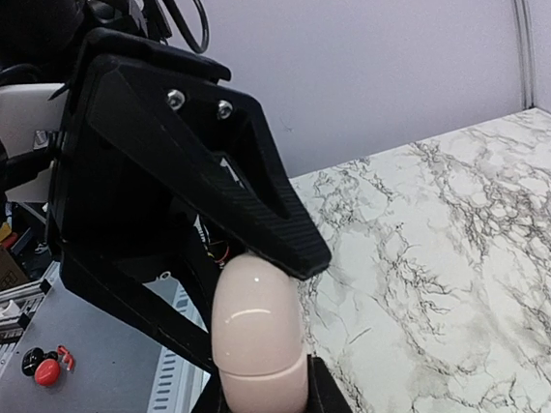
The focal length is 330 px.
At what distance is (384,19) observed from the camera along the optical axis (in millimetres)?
588

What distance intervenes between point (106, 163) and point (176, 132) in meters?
0.042

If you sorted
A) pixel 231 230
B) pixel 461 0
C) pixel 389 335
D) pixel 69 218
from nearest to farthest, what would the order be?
pixel 231 230, pixel 69 218, pixel 389 335, pixel 461 0

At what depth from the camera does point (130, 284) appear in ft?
0.362

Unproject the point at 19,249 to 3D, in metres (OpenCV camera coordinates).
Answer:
(-2.470, 0.416, 2.545)

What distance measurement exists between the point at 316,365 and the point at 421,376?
0.243 m

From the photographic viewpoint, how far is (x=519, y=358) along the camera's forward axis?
0.231 meters

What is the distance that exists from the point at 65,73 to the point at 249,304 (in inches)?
5.83

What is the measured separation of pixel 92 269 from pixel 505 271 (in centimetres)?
39.9

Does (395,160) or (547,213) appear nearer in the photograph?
(547,213)

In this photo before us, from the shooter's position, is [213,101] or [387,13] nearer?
[213,101]

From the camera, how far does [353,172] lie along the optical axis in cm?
62.7

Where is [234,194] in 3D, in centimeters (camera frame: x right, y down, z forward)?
(-1.0, -0.3, 8.2)

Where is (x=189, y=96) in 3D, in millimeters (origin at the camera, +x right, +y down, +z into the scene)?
(-28, -36, 102)

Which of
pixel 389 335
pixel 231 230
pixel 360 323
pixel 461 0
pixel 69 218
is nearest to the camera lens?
pixel 231 230

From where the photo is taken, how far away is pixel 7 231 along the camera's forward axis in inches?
89.09

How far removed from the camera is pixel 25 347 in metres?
0.464

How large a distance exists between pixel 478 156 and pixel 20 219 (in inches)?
146.23

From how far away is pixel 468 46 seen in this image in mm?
611

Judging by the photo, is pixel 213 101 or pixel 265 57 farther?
pixel 265 57

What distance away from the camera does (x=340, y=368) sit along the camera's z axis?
0.989 ft

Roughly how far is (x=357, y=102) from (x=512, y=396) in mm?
608

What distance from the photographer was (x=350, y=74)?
2.117 feet
